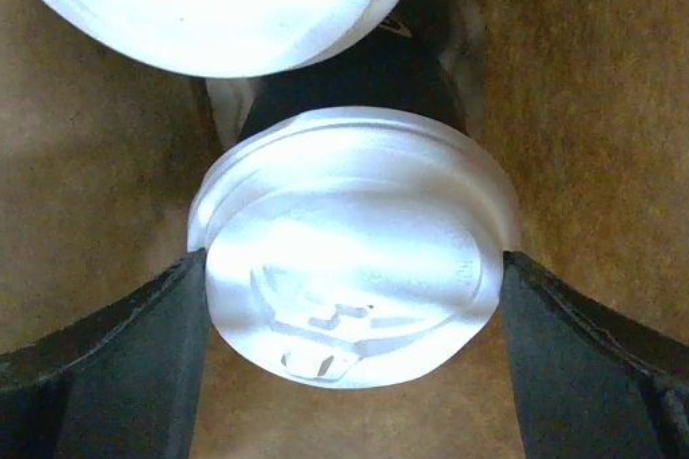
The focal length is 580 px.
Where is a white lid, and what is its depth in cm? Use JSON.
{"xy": [356, 226], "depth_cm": 13.6}
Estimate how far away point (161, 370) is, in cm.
10.5
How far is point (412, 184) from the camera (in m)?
0.130
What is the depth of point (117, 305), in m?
0.105
